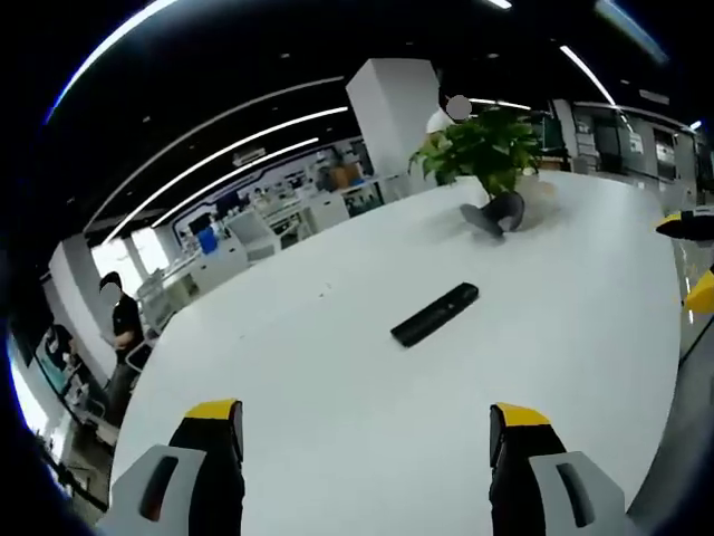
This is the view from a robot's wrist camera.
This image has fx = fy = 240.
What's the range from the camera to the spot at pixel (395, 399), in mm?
The camera is separated from the spot at pixel (395, 399) by 240 mm.
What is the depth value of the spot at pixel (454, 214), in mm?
Seen from the camera, the spot at pixel (454, 214) lies at a depth of 686 mm.
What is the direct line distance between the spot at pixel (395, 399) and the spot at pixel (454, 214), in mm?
Taking depth into account, the spot at pixel (395, 399) and the spot at pixel (454, 214) are 615 mm apart.
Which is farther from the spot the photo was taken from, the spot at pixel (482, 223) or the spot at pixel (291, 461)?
Between the spot at pixel (291, 461) and the spot at pixel (482, 223), the one that lies farther from the camera is the spot at pixel (482, 223).
